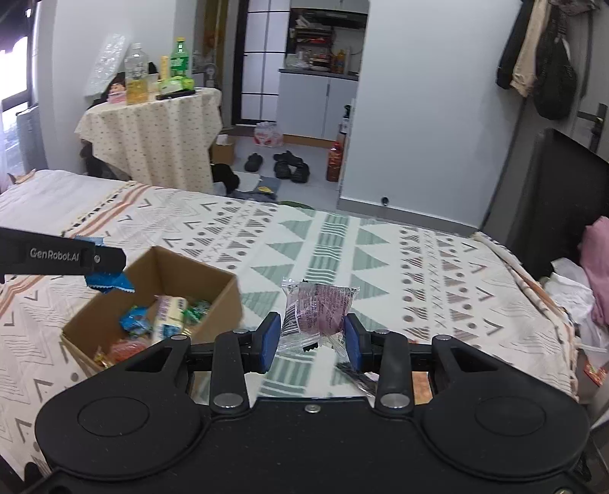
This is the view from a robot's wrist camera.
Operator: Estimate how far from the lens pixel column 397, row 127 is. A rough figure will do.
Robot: About 142 centimetres.
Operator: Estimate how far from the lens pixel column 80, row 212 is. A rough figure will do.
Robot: About 62 centimetres.
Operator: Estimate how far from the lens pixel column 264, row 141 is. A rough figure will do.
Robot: About 253 centimetres.
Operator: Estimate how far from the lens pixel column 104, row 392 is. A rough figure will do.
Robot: About 5 centimetres.
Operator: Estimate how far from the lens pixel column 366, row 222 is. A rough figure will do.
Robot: About 69 centimetres.
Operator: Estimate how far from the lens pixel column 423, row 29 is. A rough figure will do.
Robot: About 105 centimetres.
